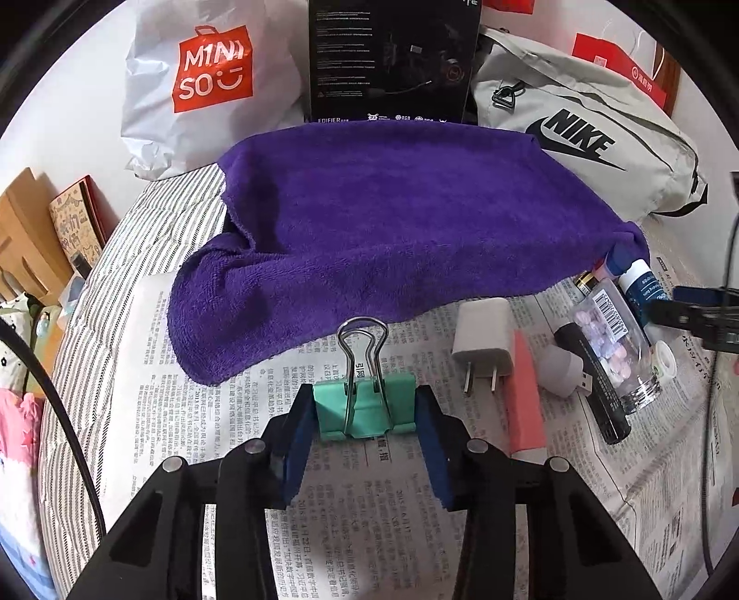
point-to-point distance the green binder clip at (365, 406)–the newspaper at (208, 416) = 7 centimetres
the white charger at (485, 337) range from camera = 11 centimetres
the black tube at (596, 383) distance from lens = 11 centimetres
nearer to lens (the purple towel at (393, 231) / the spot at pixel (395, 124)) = the purple towel at (393, 231)
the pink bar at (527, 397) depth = 11 centimetres
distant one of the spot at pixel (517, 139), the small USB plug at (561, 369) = the spot at pixel (517, 139)
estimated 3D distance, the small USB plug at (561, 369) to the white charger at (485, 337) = 5 centimetres
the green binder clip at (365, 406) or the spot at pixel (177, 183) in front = the green binder clip at (365, 406)
